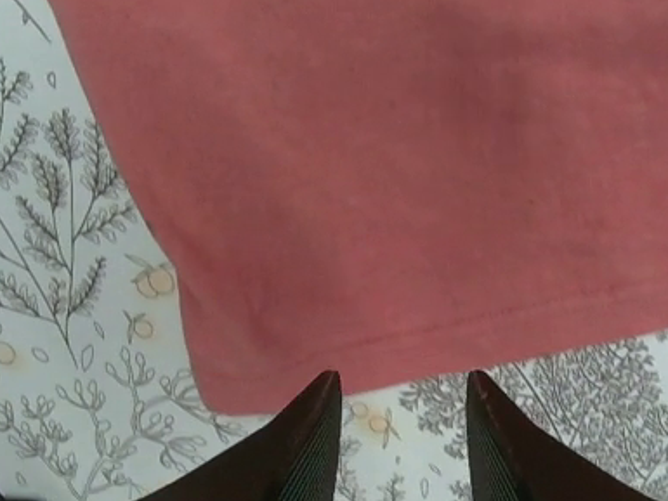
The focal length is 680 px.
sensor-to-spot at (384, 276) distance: 22.0 cm.
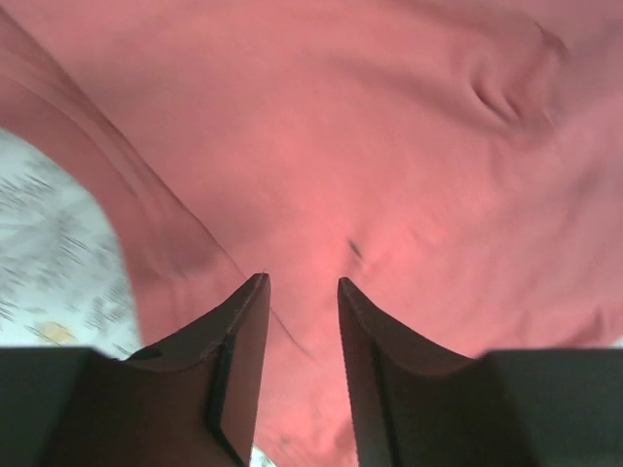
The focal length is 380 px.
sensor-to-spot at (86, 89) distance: 14.9 cm.
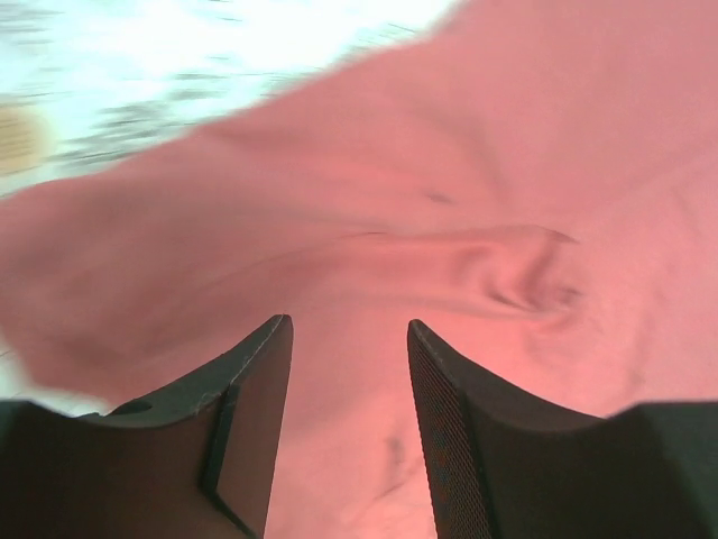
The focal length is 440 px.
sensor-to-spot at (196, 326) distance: 20.7 cm.
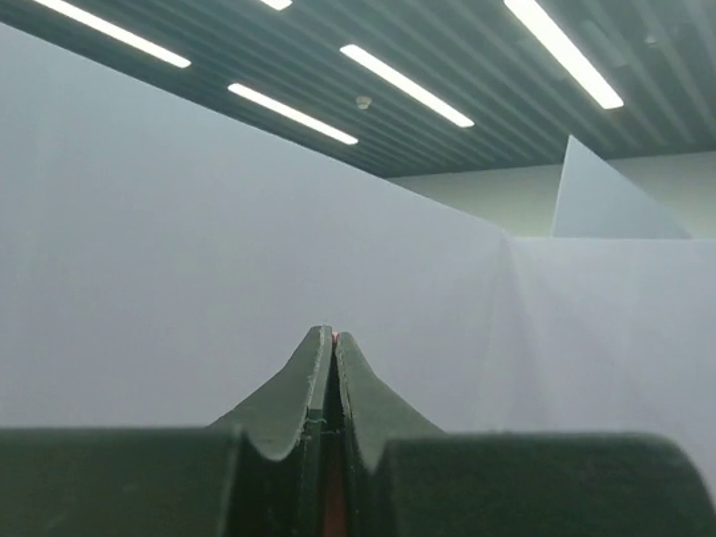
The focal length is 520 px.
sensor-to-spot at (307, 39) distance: 363.9 cm.
